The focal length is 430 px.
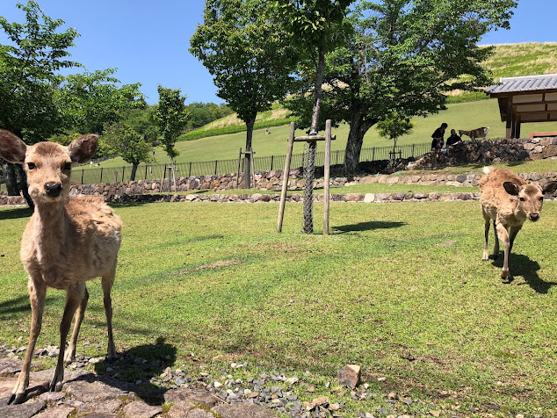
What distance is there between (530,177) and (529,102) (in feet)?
35.3

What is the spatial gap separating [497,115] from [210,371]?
53.8m

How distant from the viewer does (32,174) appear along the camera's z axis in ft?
12.1

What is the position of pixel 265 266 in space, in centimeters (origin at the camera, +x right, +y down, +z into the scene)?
(-26, 114, 842)

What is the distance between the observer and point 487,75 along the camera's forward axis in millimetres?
27387

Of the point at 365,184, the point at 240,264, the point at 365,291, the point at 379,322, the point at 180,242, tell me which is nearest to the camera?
the point at 379,322

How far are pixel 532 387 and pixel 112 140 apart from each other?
158 ft

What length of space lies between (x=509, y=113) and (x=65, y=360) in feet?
91.1

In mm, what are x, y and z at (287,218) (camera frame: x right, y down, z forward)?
(315, 332, 15083)

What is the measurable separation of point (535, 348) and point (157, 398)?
402 centimetres

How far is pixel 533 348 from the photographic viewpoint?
4.75 metres

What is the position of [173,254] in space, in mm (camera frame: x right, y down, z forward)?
(-2552, 1102, 10315)

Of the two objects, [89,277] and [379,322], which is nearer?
[89,277]

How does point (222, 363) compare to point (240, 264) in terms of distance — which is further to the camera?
point (240, 264)

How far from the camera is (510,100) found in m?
25.0

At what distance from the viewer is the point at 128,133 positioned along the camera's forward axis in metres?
43.6

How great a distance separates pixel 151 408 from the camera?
139 inches

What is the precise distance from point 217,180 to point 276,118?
44484 millimetres

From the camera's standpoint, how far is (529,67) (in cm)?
6447

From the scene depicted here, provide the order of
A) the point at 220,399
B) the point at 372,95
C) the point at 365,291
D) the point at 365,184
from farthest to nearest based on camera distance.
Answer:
the point at 372,95, the point at 365,184, the point at 365,291, the point at 220,399

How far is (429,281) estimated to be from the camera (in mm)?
6806

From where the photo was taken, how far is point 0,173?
4734 centimetres
